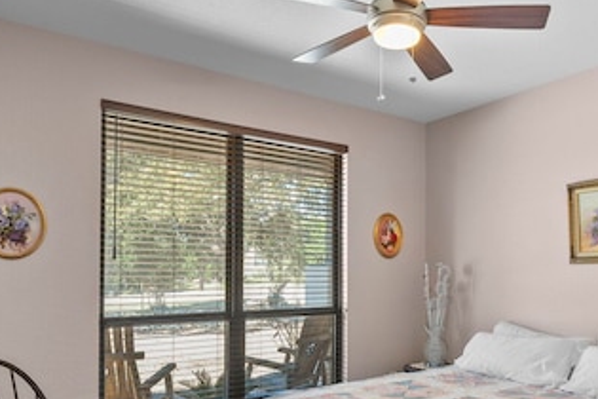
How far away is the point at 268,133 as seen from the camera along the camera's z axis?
4.03 meters

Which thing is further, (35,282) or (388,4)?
(35,282)

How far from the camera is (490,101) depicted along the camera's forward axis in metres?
4.10

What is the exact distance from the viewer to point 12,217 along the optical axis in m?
3.21

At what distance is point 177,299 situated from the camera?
362 cm

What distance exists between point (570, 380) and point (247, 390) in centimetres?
226

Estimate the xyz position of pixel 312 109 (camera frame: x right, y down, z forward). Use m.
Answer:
(0.15, -0.68, 4.23)

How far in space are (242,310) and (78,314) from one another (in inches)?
40.2

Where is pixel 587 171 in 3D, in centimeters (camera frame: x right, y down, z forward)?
(197, -20, 326)

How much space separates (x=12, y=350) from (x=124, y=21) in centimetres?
191

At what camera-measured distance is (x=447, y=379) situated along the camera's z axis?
312cm

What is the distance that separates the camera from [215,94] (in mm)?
3871

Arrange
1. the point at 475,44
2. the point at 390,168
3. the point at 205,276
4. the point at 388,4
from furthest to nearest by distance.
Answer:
the point at 390,168
the point at 205,276
the point at 475,44
the point at 388,4

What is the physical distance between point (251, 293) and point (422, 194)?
1.84 meters

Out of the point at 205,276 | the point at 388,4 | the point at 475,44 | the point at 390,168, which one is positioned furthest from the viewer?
the point at 390,168

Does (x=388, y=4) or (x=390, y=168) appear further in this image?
(x=390, y=168)

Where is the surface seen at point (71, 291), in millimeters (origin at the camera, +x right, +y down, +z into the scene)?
(-1296, 571, 3287)

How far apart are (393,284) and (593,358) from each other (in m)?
1.92

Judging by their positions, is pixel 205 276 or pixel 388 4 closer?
pixel 388 4

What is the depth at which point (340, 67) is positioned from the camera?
3.63 meters

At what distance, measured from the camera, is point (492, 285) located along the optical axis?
12.7 feet

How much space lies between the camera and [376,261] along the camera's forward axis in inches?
170

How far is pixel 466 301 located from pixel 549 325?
84cm
